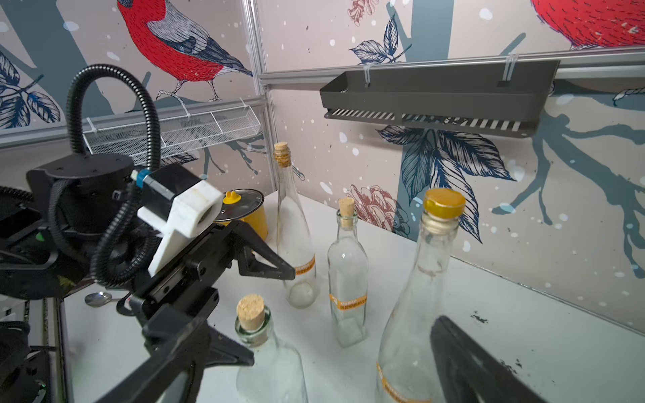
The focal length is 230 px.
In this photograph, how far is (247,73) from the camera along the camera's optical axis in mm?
821

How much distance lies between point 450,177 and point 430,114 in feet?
0.770

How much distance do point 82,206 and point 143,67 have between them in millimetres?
607

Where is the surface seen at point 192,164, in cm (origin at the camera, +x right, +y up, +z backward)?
(-43.4, 10.8, -76.7)

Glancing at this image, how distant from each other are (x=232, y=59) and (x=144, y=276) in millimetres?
781

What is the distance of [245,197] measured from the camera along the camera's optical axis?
26.10 inches

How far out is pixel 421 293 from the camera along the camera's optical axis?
0.216 metres

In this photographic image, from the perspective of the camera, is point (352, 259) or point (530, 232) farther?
point (530, 232)

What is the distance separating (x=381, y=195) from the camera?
715mm

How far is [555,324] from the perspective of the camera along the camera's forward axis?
42.9 cm

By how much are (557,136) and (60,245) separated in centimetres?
70.8

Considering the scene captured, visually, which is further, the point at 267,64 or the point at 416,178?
the point at 267,64

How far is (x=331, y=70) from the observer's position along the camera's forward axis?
620mm

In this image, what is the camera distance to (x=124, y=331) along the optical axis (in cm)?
47.5

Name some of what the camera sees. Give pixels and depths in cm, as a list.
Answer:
- tall corked bottle (293, 226): 40.9 cm
- square corked bottle (349, 265): 33.2 cm

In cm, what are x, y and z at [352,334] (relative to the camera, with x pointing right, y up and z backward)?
(5.7, -22.8, -40.9)

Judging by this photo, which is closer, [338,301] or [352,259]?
[352,259]

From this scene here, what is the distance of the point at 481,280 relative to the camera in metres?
0.523
